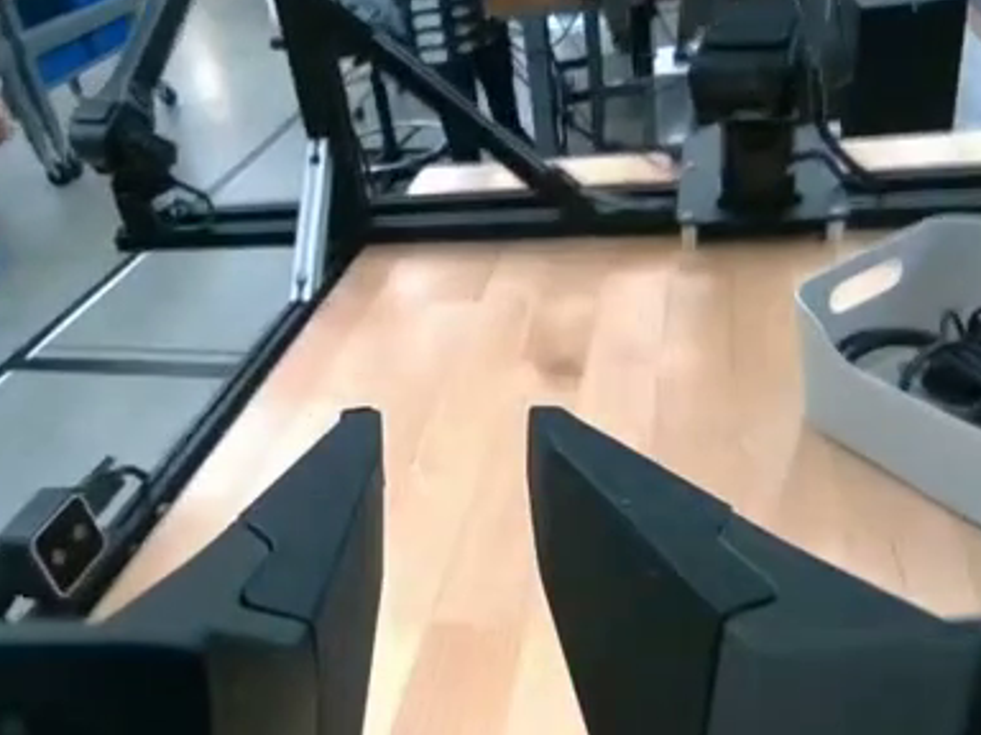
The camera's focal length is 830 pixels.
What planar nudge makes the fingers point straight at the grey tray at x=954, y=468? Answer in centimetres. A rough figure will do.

About 25 centimetres to the right and 15 centimetres down.

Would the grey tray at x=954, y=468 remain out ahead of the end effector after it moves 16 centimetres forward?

Yes.

